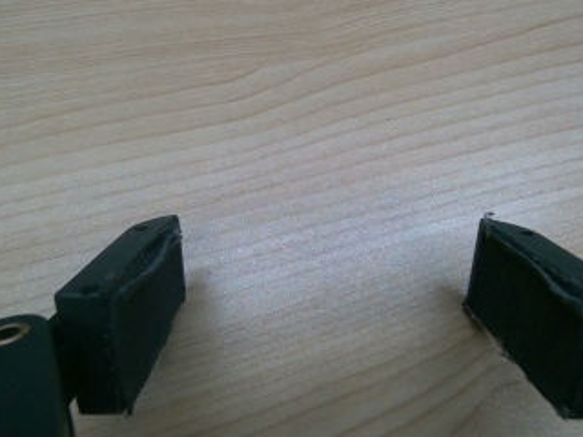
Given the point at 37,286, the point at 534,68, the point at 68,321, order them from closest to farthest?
1. the point at 68,321
2. the point at 37,286
3. the point at 534,68

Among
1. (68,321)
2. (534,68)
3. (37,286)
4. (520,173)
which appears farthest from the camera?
(534,68)

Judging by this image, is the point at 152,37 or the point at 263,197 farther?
the point at 152,37

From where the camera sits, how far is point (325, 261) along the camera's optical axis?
11.4 centimetres

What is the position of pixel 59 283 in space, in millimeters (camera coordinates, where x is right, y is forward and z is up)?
(-65, 109, -18)

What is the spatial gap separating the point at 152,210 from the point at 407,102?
0.095m

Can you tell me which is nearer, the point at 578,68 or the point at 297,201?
the point at 297,201

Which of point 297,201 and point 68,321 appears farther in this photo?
point 297,201

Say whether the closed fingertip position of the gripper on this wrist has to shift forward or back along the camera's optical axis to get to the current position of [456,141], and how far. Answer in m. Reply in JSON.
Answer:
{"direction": "forward", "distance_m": 0.022}

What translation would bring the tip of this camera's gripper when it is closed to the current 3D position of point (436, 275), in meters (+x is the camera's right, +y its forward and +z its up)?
(0.032, 0.001, -0.010)

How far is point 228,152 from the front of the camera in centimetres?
13.0

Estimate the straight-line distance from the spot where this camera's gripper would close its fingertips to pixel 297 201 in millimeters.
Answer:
17

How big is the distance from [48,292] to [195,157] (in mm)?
58

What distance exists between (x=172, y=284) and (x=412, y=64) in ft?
0.401

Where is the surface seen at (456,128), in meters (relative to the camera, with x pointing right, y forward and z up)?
(0.057, 0.137, 0.031)

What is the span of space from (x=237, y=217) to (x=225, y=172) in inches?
0.67

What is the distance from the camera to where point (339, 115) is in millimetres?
138

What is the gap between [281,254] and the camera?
11.5 centimetres

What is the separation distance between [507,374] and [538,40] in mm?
133

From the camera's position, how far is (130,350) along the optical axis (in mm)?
67

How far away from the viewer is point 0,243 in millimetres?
114

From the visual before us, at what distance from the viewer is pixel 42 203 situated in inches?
4.72

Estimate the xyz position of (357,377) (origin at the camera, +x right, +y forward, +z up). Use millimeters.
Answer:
(17, 101, -41)

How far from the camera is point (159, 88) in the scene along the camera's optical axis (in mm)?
142

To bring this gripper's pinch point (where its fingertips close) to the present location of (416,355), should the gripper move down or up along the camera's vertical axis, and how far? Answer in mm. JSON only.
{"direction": "down", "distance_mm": 30}

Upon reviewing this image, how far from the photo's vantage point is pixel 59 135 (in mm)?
131

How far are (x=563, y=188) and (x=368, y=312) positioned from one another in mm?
78
